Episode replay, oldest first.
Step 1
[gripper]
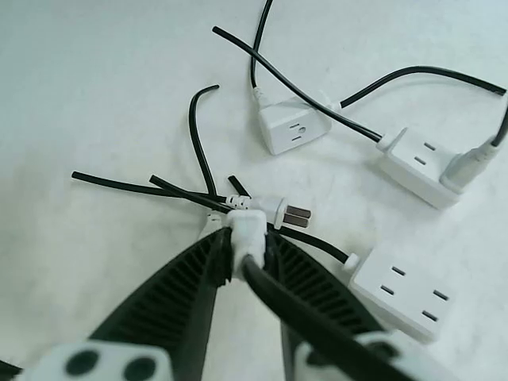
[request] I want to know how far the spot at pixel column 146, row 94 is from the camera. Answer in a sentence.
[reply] The camera depth at the spot at pixel column 146, row 94 is 31.6 cm.
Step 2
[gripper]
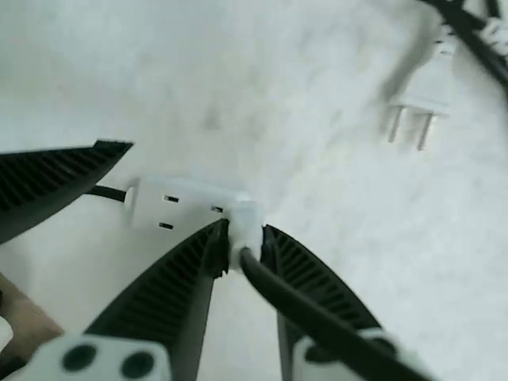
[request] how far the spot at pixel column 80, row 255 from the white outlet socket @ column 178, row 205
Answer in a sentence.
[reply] The direct distance between the spot at pixel column 80, row 255 and the white outlet socket @ column 178, row 205 works out to 6.1 cm.
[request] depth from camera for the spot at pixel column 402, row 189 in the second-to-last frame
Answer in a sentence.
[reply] The distance between the camera and the spot at pixel column 402, row 189 in the second-to-last frame comes out to 22.8 cm.
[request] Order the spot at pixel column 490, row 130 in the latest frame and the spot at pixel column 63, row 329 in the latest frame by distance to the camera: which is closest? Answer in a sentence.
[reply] For the spot at pixel column 490, row 130 in the latest frame versus the spot at pixel column 63, row 329 in the latest frame, closer to the camera is the spot at pixel column 490, row 130 in the latest frame.
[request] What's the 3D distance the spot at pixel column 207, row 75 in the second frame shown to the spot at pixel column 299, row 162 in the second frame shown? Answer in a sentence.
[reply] The Euclidean distance from the spot at pixel column 207, row 75 in the second frame shown to the spot at pixel column 299, row 162 in the second frame shown measures 6.3 cm.
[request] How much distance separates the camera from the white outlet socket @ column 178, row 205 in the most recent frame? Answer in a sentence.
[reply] The depth of the white outlet socket @ column 178, row 205 in the most recent frame is 17.8 cm.
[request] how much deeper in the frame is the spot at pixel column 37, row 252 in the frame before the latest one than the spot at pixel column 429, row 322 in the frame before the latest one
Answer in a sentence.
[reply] Along the optical axis, the spot at pixel column 37, row 252 in the frame before the latest one is offset behind the spot at pixel column 429, row 322 in the frame before the latest one by 8.5 cm.
